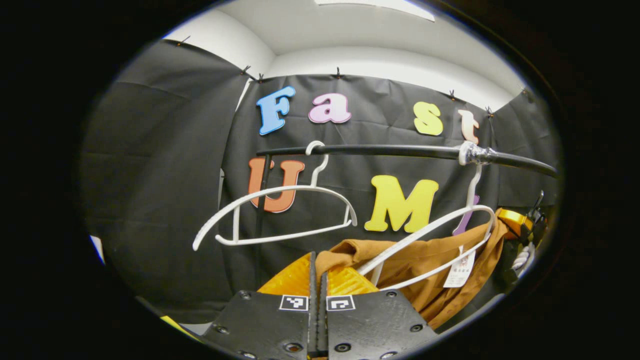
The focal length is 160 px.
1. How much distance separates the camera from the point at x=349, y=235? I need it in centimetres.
about 66.8 centimetres
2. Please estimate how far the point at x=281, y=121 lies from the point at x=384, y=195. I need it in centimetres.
about 64.7 centimetres
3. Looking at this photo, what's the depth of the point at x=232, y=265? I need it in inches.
about 30.5 inches
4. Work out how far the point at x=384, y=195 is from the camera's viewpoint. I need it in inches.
about 25.8 inches
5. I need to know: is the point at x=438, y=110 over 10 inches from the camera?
yep
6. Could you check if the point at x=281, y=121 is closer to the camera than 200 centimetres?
yep
